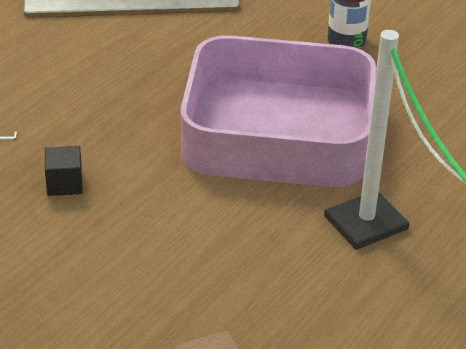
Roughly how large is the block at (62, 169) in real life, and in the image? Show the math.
Physical size ≈ 6.3 cm
Edges: (62, 147), (64, 194)
Apparent size = √((64 - 62)² + (194 - 147)²) = 47 px
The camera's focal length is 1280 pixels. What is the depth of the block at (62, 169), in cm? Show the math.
Distance from the camera = focal length · physical size / apparent size = 1280 · 6.3 / 47 = 171.6 cm
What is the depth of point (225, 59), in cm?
187.6
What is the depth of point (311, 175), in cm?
171.2
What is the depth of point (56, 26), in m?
1.998
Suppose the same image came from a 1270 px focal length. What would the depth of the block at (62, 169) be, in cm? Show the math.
Distance from the camera = focal length · physical size / apparent size = 1270 · 6.3 / 47 = 170.2 cm
